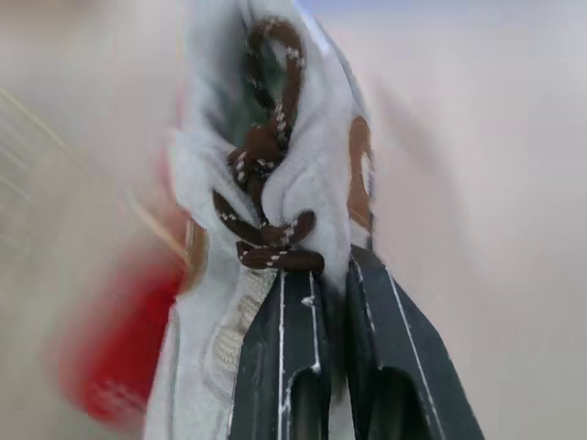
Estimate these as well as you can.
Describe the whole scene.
A dark gripper is holding a light grey fabric item with brown laces tied in a knot, which looks like a shoe. Brown patches are visible on its sides. Behind it is a pale, blurry surface with a red shape on the left.

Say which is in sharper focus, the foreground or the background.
The foreground.

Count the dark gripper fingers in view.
Two.

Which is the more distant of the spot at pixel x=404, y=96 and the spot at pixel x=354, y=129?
the spot at pixel x=404, y=96

